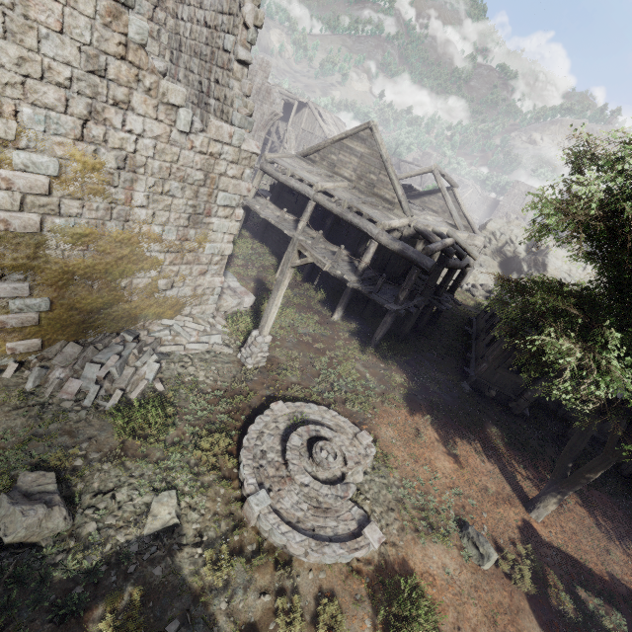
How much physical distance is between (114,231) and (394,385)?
10.9 m

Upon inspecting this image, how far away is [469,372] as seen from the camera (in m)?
15.0

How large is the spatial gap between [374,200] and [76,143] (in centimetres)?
1307

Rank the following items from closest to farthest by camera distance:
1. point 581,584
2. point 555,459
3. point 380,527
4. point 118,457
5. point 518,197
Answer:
1. point 118,457
2. point 380,527
3. point 581,584
4. point 555,459
5. point 518,197

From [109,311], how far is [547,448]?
16.9 meters

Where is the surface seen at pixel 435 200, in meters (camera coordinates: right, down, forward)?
(10.64, -10.21, 28.03)

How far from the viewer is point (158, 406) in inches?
327

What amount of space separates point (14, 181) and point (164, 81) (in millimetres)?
3612

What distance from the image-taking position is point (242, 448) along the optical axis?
765 cm

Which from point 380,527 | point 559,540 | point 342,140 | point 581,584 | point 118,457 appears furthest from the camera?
point 342,140

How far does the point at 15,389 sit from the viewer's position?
7.52m

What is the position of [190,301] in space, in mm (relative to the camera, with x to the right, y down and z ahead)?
(-4377, -498, 10984)

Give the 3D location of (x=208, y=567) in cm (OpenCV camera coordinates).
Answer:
(-200, 468, 589)

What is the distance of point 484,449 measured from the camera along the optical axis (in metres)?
11.6

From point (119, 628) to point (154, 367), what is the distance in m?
5.73

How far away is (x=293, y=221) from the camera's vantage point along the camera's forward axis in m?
18.5

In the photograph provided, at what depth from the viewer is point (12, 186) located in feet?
20.1

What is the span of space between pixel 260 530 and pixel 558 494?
8569 millimetres

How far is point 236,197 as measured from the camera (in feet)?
31.9

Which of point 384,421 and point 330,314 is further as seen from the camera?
point 330,314

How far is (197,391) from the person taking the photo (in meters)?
9.35

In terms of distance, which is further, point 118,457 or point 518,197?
point 518,197

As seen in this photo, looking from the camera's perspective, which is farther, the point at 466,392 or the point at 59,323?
the point at 466,392
